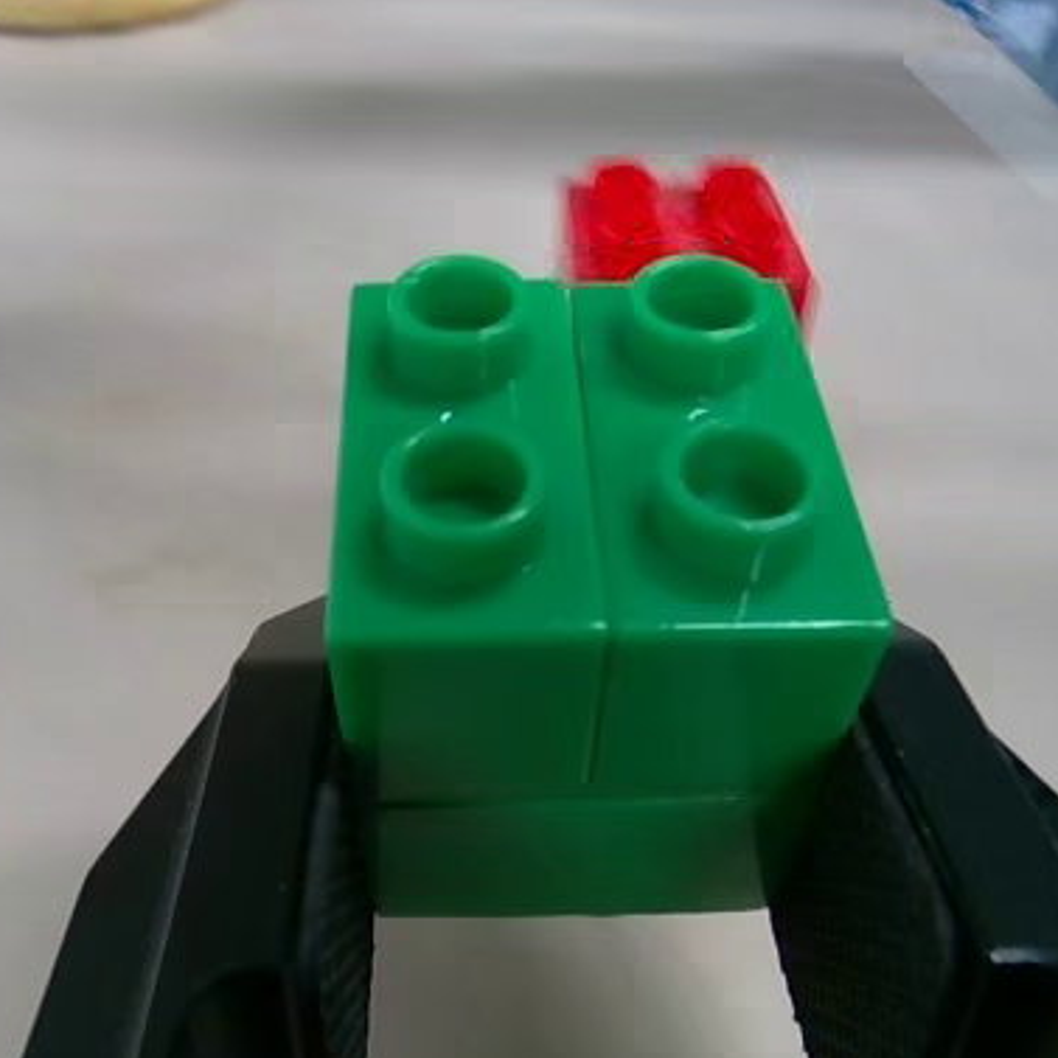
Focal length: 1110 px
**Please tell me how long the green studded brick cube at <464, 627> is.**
3.9 cm

